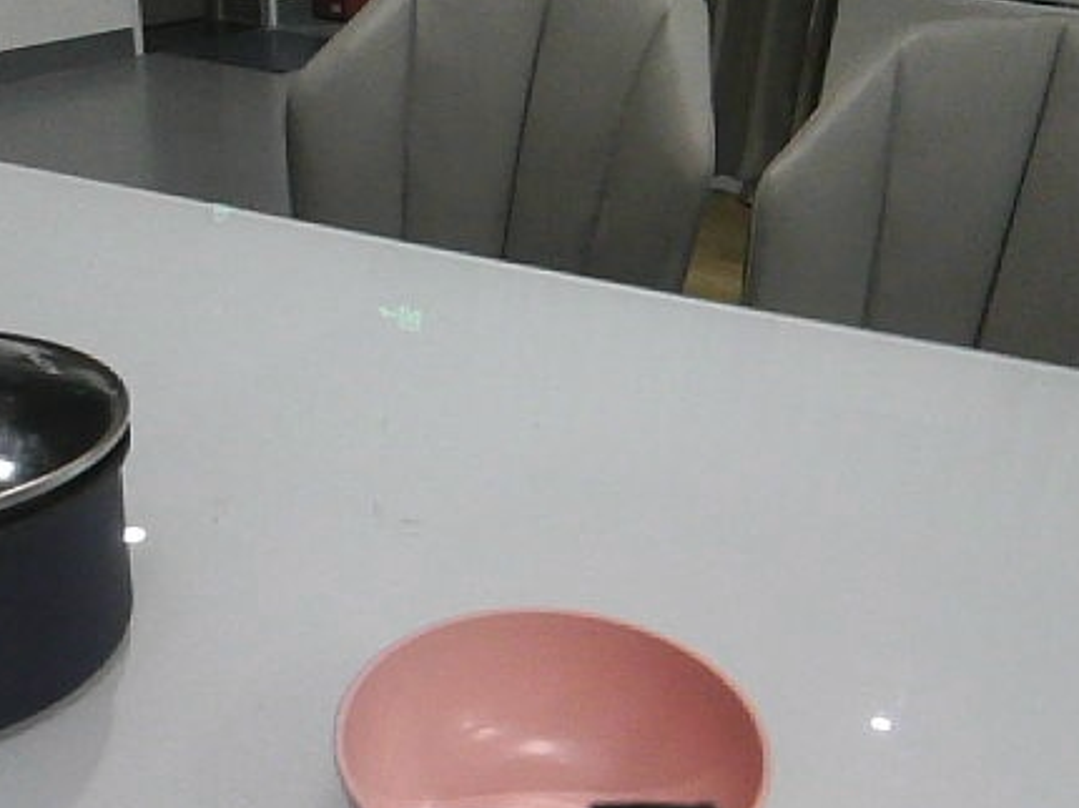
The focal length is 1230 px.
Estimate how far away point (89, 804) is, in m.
0.425
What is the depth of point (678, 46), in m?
1.267
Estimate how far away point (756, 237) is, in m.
1.203
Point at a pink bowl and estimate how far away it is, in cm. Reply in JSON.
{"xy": [530, 713], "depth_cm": 45.3}
